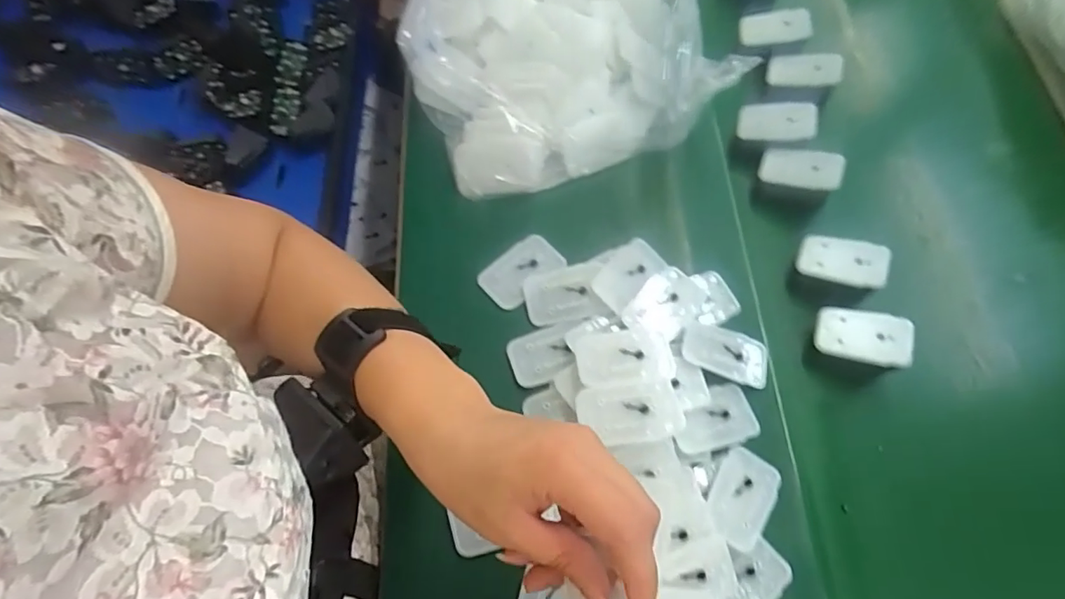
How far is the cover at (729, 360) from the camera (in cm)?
43.0
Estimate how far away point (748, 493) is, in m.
0.384
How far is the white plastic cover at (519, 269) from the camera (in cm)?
45.4
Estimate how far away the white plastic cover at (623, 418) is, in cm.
38.1
